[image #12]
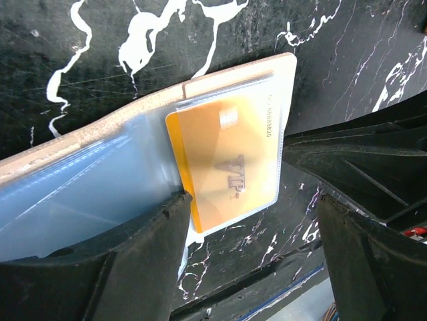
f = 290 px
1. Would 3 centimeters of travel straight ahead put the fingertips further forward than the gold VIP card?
yes
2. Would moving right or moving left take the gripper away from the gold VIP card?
right
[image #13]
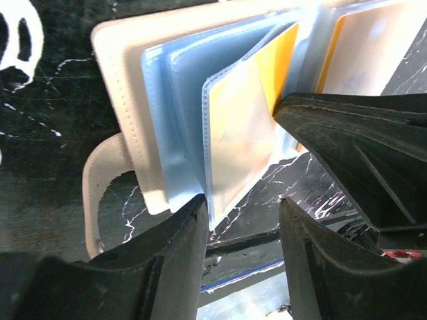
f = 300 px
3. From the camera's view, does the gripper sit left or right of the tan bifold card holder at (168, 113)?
right
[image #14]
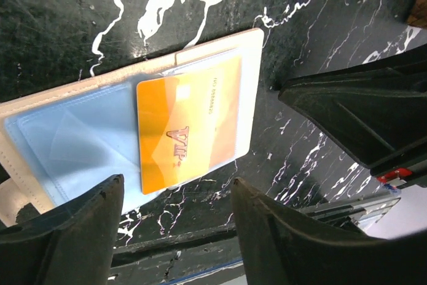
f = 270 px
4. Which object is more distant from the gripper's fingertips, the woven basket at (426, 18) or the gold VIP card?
woven basket
